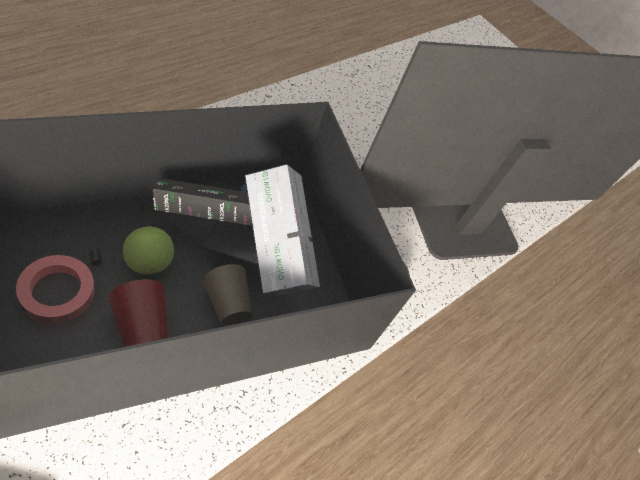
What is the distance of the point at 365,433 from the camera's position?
1.826m

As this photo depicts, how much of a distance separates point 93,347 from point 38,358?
0.260 ft

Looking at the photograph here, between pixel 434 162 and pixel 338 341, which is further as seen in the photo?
pixel 434 162

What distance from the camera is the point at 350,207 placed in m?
1.008

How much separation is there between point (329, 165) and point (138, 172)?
34.8cm

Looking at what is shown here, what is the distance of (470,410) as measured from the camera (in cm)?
196.3

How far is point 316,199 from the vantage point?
114.7 centimetres

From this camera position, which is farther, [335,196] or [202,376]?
[335,196]

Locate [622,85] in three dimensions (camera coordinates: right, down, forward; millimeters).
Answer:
(510, -260, 958)

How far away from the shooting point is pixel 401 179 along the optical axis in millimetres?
1044

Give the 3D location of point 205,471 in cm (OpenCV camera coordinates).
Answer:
(-17.0, 34.4, 84.4)

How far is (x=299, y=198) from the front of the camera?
916 millimetres

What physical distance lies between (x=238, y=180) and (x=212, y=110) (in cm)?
20.9

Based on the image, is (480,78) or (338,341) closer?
(480,78)

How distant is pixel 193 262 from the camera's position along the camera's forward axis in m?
1.032

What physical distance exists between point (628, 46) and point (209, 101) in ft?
8.497

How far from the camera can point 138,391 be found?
0.823 meters

